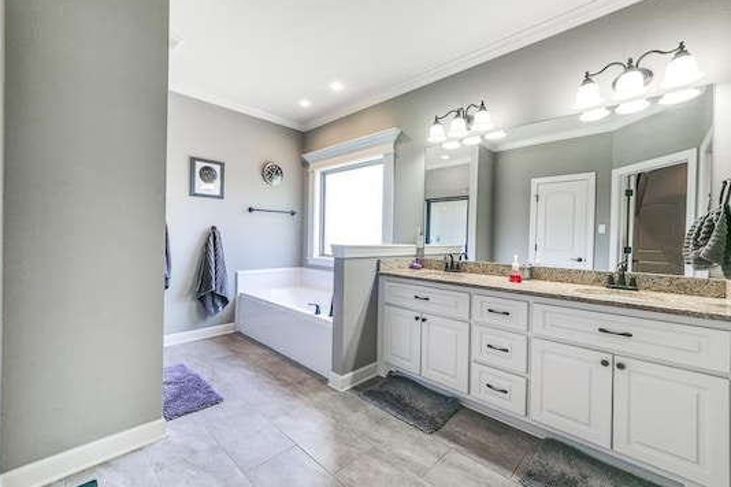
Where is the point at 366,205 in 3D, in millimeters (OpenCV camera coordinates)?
(-1, -456, 3970)

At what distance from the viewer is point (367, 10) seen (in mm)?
2265

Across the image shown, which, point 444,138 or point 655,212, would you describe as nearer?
point 655,212

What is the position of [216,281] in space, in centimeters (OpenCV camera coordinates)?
(-163, 41, 355)

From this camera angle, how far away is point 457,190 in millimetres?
2928

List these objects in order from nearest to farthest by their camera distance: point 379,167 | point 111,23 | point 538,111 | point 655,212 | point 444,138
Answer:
point 111,23
point 655,212
point 538,111
point 444,138
point 379,167

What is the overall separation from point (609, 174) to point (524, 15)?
1243mm

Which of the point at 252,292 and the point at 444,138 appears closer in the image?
the point at 444,138

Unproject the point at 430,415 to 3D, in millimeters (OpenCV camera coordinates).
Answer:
(417, 1115, 2144)

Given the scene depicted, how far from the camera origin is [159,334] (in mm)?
1866

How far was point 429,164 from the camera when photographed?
10.3 feet

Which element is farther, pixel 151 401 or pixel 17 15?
pixel 151 401

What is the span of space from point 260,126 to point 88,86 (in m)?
2.54

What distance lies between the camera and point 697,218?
1.85 metres

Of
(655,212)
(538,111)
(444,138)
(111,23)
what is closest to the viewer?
(111,23)

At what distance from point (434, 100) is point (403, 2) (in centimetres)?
104

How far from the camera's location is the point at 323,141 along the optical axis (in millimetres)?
4217

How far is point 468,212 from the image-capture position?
2.83 m

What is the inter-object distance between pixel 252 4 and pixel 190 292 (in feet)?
9.07

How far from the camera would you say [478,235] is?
2759 millimetres

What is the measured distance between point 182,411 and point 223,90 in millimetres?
3071

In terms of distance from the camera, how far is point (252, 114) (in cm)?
394

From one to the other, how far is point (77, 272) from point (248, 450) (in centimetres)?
127
